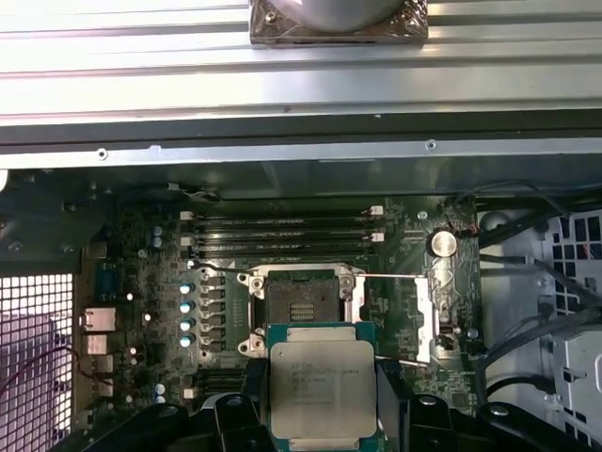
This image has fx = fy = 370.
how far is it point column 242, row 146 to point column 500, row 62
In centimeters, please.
28.5
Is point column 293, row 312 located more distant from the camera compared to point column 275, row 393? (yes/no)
yes
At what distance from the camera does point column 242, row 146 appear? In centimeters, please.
15.6
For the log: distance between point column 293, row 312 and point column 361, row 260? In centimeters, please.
6.8
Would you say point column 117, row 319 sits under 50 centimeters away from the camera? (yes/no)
yes
